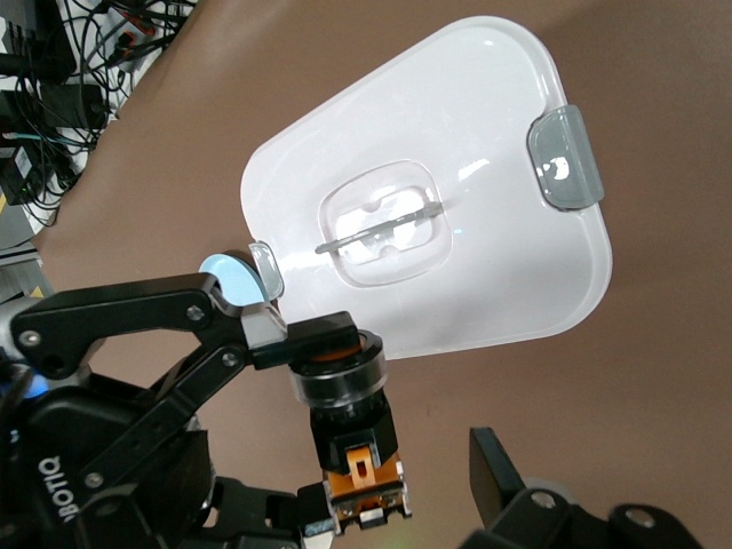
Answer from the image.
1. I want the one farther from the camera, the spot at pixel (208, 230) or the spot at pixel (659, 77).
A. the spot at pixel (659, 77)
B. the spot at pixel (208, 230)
B
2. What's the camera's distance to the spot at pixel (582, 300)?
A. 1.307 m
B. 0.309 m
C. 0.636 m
B
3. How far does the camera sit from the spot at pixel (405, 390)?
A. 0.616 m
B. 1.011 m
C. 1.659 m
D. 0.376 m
A
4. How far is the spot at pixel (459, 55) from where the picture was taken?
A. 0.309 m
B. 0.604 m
A
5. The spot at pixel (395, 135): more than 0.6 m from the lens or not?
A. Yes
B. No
B
